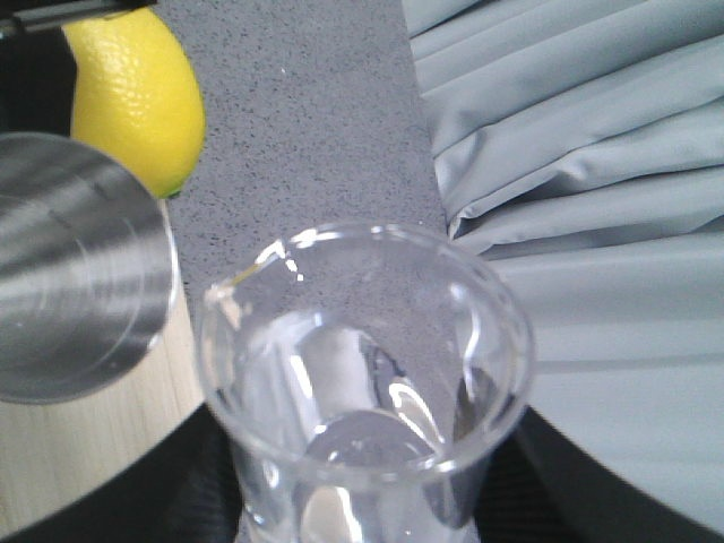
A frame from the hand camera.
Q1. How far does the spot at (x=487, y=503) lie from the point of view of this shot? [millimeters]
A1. The spot at (x=487, y=503) sits about 97 mm away.

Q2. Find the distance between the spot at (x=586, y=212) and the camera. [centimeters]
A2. Around 46.6 cm.

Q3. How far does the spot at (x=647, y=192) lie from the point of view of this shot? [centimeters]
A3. Its depth is about 43.7 cm.

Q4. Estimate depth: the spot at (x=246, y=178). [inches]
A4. Depth: 13.9 in.

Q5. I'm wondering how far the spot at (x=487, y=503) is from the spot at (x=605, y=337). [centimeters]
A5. Straight line: 46.6 cm.

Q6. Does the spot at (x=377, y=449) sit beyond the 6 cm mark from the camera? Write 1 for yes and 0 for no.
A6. 1

